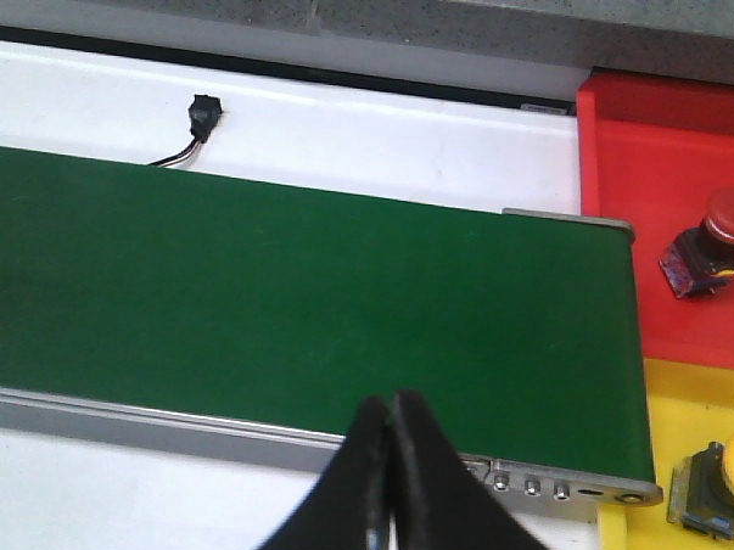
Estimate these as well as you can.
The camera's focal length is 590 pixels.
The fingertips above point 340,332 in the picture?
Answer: nope
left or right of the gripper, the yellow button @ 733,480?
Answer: right
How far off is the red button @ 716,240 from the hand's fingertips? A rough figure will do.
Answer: about 31 cm
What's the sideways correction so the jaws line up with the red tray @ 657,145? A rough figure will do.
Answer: 22 cm to the right
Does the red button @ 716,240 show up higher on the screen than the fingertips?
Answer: yep
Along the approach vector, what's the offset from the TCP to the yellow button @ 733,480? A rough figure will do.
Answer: about 13 cm
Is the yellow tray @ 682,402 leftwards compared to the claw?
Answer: nope
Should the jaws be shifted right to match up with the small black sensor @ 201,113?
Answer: nope
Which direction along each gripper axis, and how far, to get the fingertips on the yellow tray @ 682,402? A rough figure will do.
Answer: 17 cm to the right, then 12 cm down, then 21 cm forward
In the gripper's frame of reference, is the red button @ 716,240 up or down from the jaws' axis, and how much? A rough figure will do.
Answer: 3 cm down
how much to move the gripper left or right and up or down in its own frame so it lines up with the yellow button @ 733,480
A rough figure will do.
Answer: 16 cm to the right, then 11 cm down
